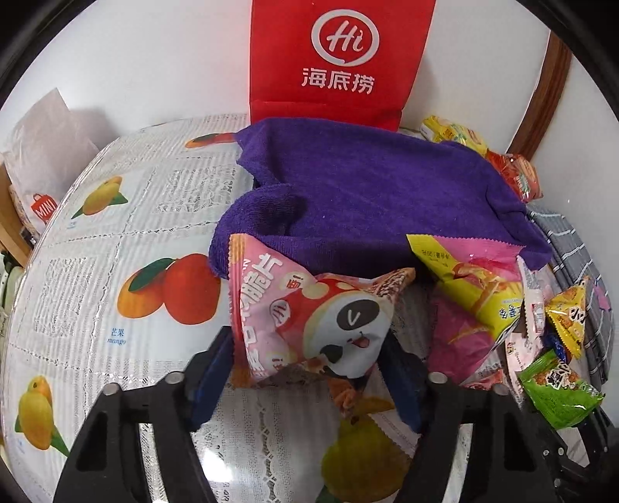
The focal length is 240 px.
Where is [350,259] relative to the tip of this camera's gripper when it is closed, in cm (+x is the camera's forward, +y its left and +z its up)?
(0.1, -2.5, 4.0)

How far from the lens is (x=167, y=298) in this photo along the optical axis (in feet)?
0.448

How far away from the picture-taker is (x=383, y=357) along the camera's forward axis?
0.310ft

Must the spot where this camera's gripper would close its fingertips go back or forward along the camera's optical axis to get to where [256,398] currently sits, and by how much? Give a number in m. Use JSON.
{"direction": "back", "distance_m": 0.020}

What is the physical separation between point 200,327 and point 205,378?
0.062 m

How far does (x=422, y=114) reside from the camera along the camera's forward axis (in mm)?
379

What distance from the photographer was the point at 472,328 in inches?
4.15

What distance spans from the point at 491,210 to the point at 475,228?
0.080 m

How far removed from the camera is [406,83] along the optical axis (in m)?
0.235

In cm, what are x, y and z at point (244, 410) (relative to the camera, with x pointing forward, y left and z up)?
(10.6, 3.2, -7.4)

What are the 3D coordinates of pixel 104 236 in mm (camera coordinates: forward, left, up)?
(160, 187, 30)

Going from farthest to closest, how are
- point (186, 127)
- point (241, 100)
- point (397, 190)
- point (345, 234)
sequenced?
point (241, 100) > point (186, 127) > point (397, 190) > point (345, 234)

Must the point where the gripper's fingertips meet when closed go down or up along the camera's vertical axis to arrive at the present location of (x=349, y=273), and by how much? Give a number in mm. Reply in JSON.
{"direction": "up", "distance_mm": 32}

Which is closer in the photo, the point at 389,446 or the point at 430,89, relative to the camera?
the point at 389,446

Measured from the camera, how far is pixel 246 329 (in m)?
0.094

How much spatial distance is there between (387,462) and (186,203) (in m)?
0.245

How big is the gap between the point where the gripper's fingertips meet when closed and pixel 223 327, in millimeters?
47

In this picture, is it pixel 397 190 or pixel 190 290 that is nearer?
pixel 190 290

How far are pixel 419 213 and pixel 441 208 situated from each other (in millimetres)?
39

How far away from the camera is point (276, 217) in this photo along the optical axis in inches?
6.07

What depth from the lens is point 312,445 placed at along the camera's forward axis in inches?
3.85

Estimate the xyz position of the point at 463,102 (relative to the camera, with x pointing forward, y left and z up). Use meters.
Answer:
(0.344, -0.347, 0.368)

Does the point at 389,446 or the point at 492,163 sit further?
the point at 492,163

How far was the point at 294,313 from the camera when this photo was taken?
0.302ft

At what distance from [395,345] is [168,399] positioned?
0.296 feet

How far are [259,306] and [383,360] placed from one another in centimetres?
5.8

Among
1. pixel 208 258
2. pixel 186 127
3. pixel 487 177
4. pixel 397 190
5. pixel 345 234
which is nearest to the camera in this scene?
pixel 208 258
